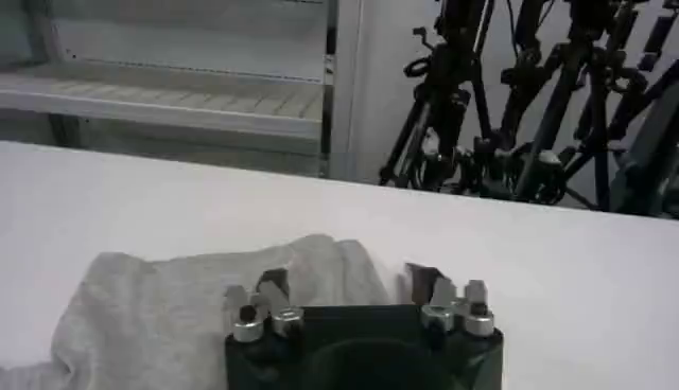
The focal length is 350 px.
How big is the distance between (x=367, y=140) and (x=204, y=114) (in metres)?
0.584

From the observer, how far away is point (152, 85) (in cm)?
90.1

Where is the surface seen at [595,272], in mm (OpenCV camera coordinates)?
(183, 52, 253)

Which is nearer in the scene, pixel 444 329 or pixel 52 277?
pixel 444 329

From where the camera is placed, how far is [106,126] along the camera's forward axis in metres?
1.159

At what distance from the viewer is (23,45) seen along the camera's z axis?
1019 mm

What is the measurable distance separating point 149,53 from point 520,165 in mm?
1105

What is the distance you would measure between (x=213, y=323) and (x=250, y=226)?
0.095 meters

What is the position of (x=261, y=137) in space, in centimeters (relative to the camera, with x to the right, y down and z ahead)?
(-26.0, -20.4, 111.1)

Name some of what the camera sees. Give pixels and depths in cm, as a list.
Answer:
- sleeve (159, 306): 19.8 cm

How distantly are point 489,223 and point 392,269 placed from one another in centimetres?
11.6

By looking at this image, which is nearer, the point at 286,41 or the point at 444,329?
the point at 444,329

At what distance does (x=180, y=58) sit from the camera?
105.9 cm

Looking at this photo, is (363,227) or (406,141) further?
(406,141)

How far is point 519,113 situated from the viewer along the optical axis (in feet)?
2.536

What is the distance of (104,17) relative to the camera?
1.024m

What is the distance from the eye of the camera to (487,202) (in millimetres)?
335

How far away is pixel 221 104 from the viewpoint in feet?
2.618
